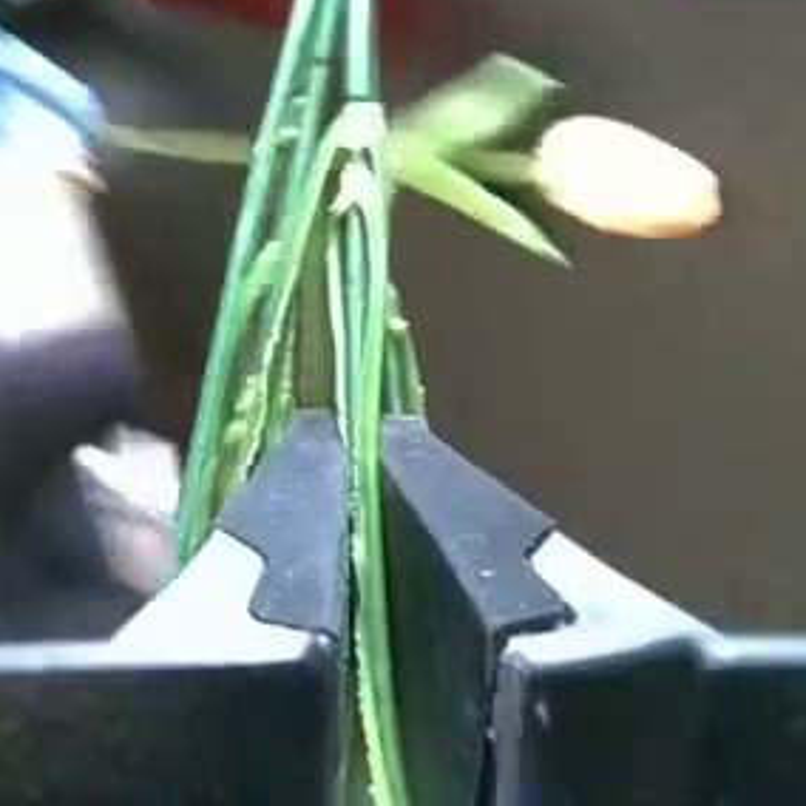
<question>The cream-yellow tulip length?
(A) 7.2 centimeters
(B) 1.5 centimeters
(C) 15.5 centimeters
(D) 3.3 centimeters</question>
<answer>(A) 7.2 centimeters</answer>
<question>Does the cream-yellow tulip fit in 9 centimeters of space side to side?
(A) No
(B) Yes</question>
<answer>(B) Yes</answer>
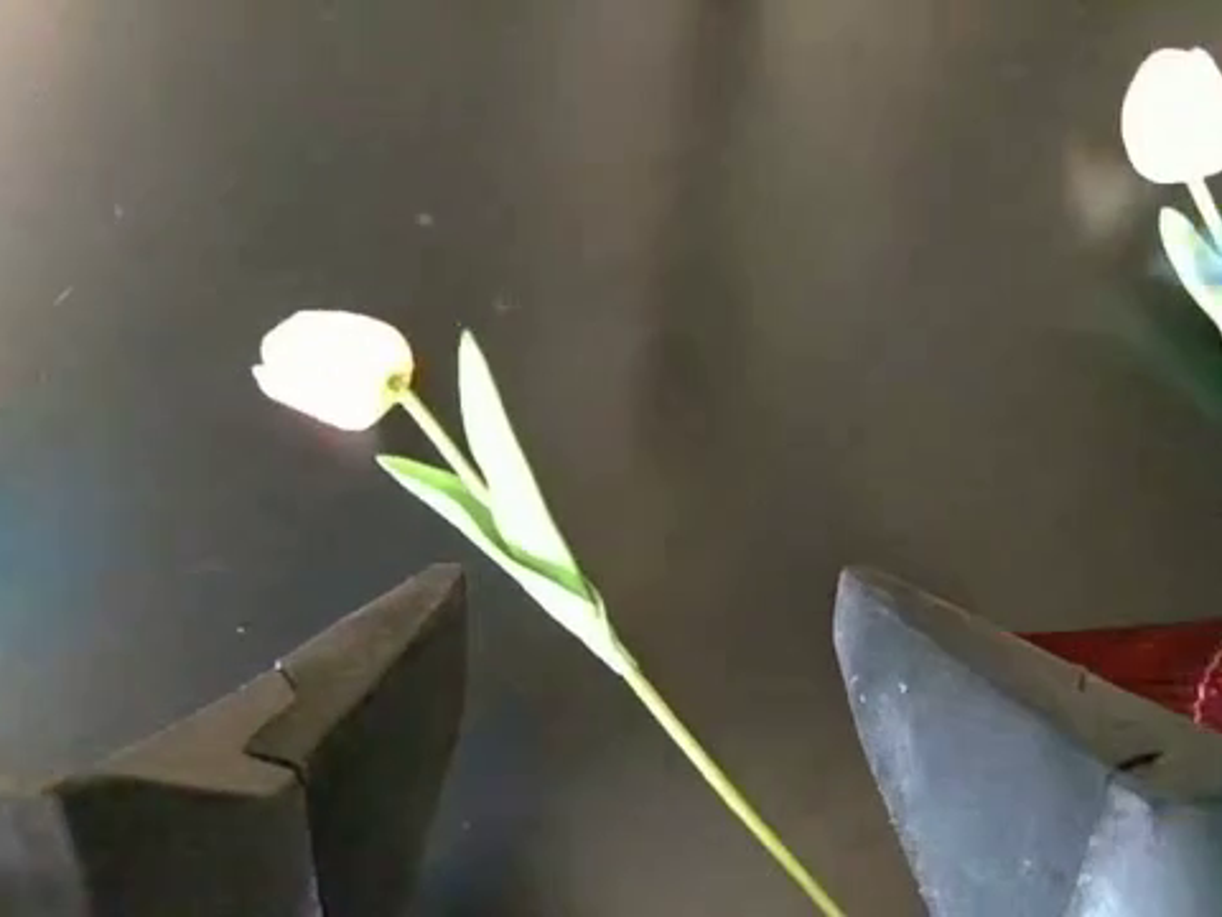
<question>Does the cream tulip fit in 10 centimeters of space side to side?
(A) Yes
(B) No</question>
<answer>(A) Yes</answer>
